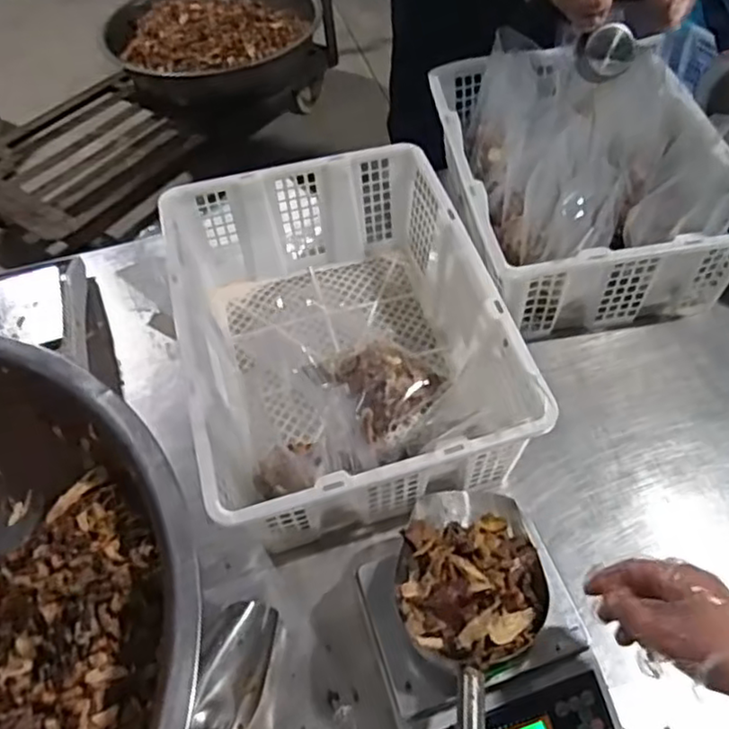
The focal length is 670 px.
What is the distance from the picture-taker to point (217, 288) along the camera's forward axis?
998 mm

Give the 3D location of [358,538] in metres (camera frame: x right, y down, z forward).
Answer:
(-0.006, 0.205, 0.787)

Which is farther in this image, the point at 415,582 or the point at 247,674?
the point at 247,674

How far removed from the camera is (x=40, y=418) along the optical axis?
2.492 feet

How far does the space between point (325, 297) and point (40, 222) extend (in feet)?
4.802

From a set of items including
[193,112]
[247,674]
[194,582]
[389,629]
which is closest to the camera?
[194,582]

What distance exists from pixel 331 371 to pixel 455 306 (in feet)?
0.598

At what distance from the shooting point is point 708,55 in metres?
1.940

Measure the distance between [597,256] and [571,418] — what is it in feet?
0.662

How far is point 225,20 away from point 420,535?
7.822 ft

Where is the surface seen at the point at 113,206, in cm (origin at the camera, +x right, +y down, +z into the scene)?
(-78.5, -49.8, 217.4)

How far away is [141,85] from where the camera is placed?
2478 mm

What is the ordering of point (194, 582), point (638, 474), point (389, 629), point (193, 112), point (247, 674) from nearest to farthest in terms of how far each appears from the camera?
point (194, 582) → point (389, 629) → point (247, 674) → point (638, 474) → point (193, 112)

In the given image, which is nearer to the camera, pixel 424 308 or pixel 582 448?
pixel 582 448

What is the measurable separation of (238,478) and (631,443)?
0.474 m

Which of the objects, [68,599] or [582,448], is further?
[582,448]

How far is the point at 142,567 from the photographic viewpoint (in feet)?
2.096

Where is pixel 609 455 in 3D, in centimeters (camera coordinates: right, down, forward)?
(30.2, 11.2, 80.4)

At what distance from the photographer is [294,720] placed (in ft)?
2.156

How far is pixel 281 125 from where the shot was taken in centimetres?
276.5

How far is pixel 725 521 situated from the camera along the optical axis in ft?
2.434

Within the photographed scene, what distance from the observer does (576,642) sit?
585mm

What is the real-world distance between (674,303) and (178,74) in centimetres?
201.1
